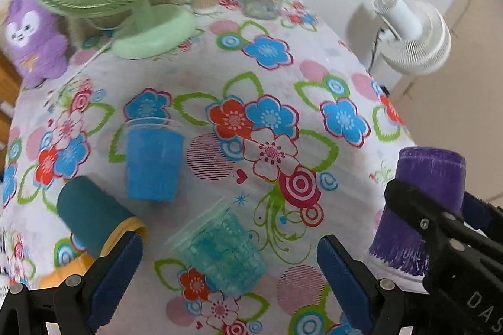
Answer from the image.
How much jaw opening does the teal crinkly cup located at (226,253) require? Roughly 2.1 inches
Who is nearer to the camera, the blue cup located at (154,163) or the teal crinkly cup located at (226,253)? The teal crinkly cup
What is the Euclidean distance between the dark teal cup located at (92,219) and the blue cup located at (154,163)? Roughly 3.4 inches
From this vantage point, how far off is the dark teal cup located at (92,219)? Roughly 7.8 inches
